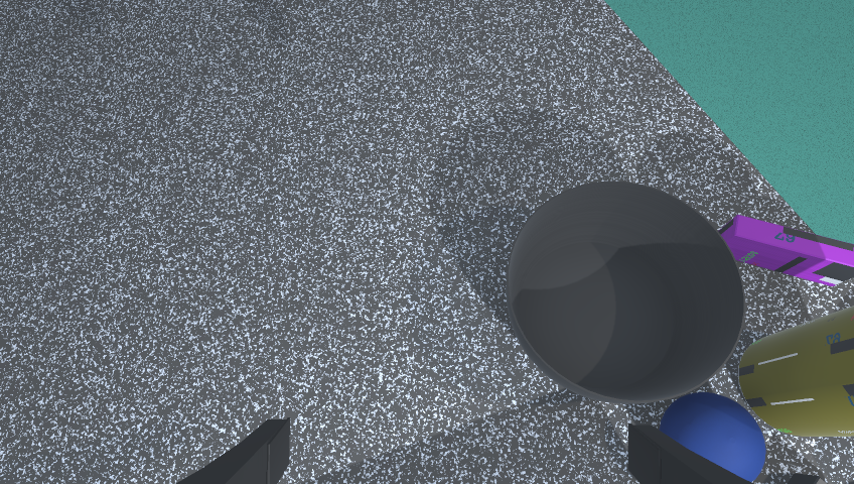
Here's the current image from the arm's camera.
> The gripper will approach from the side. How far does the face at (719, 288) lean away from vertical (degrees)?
5°
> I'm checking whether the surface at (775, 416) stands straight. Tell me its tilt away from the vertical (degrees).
0°
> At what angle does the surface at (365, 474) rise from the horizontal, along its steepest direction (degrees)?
0°
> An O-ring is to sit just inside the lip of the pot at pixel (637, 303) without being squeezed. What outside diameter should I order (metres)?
0.135 m
